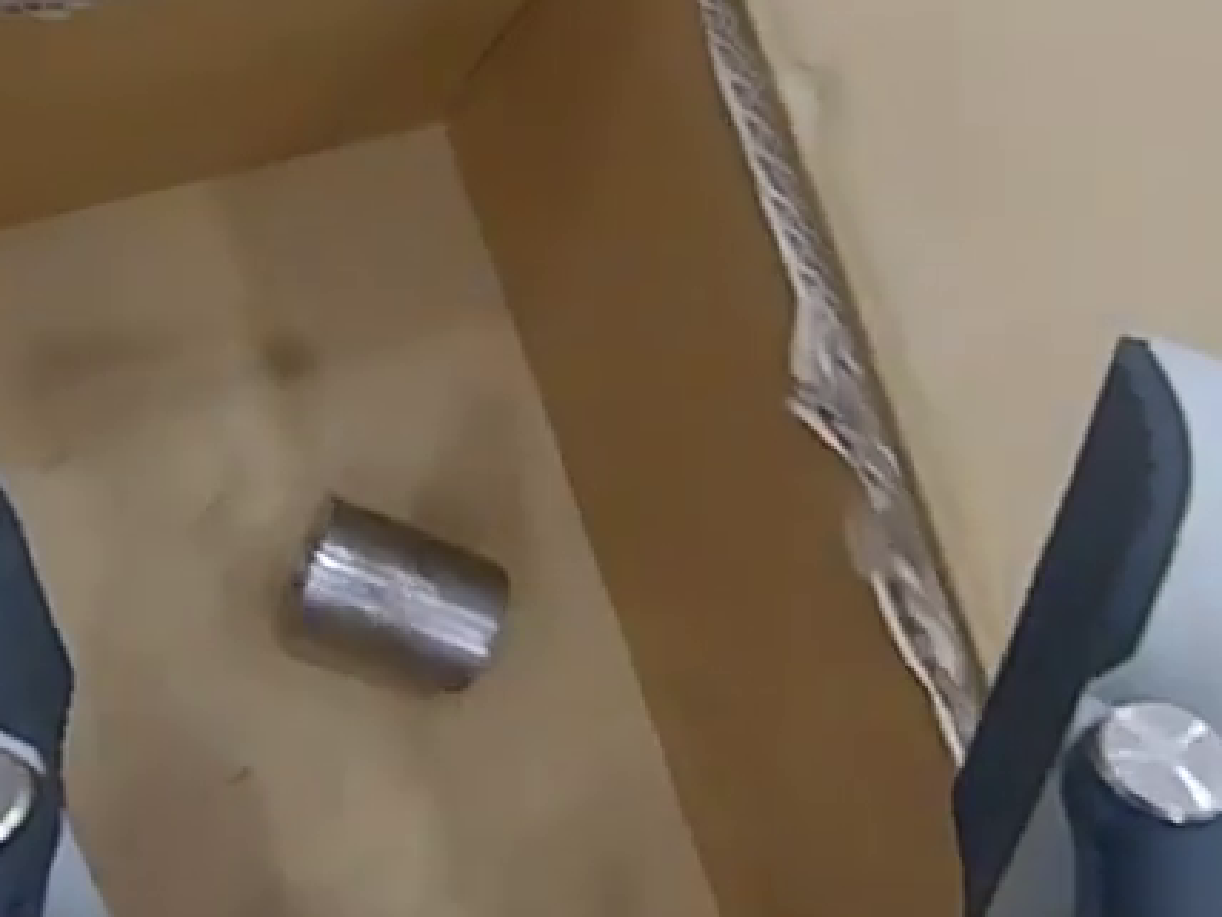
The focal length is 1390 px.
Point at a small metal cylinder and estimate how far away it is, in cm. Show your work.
Pixel: (398, 598)
Opposite edges: (294, 566), (503, 643)
Apparent size = √((503 - 294)² + (643 - 566)²) = 223 px
True size ≈ 5.7 cm
Depth = focal length · true size / apparent size = 1390 · 5.7 / 223 = 35.5 cm
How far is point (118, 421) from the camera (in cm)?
36.0
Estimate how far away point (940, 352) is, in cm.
26.4
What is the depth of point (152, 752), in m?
0.350
